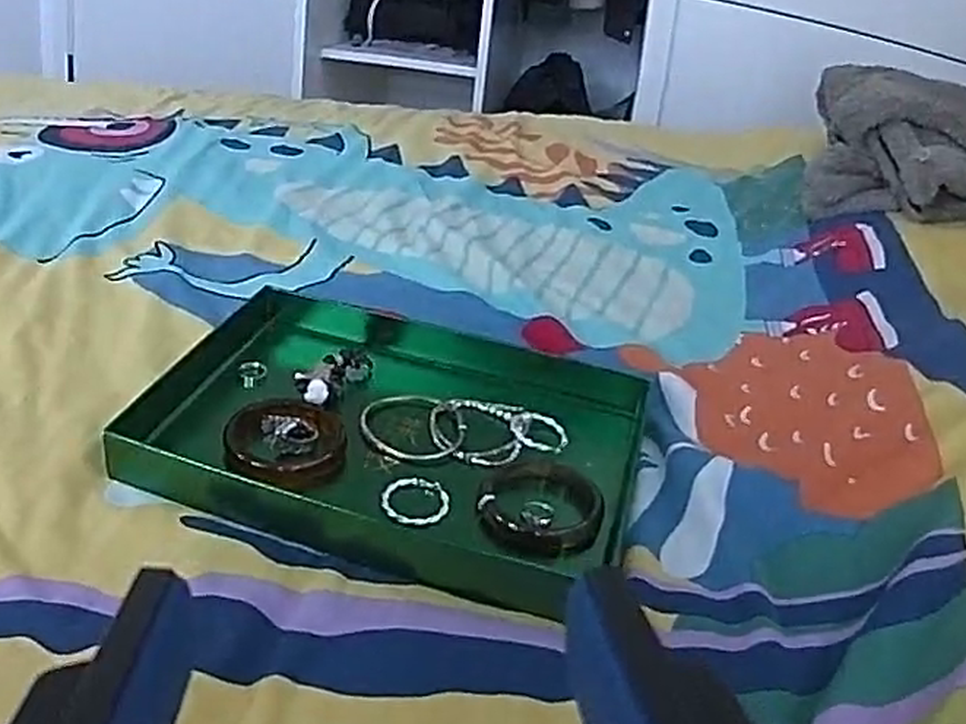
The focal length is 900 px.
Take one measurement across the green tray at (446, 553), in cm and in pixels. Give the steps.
Actual span ≈ 31.2 cm
Edges: (151, 386), (627, 506)
Apparent span = √((627 − 151)² + (506 − 386)²) = 491 px
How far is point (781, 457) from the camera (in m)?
0.544
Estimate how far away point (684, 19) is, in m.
1.546
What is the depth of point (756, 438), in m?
0.574
